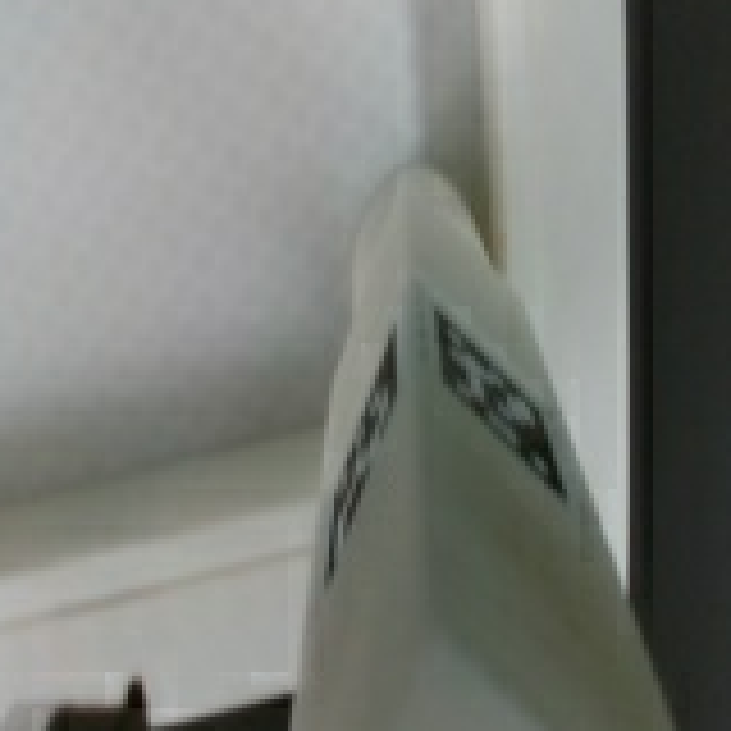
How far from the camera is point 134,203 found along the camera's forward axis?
0.180 metres

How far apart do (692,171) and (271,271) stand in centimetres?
11.0

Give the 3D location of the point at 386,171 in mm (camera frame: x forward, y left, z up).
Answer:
(180, -5, 27)

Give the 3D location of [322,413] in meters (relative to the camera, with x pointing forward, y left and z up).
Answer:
(0.192, 0.011, -0.007)

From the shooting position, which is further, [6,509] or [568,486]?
[6,509]

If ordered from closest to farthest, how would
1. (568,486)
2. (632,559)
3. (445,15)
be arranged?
(568,486) → (445,15) → (632,559)

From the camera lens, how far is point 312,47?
0.174 metres

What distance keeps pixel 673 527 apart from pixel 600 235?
0.072 meters

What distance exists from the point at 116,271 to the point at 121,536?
0.037 m

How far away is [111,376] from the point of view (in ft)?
0.619

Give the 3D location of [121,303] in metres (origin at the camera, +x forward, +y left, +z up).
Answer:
(0.185, 0.061, 0.009)

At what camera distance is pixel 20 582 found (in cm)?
17.2

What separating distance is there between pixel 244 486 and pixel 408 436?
101 millimetres

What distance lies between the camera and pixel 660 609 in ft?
0.683

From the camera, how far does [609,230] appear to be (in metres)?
0.158

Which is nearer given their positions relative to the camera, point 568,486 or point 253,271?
point 568,486

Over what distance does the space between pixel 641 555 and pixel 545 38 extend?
0.322 feet

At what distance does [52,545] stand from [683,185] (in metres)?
0.165

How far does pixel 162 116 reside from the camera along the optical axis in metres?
0.176

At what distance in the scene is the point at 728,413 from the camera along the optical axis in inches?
7.77

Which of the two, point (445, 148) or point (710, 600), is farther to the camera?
point (710, 600)

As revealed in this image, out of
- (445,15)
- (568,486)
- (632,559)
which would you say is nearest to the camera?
(568,486)

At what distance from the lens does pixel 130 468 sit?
0.635 ft
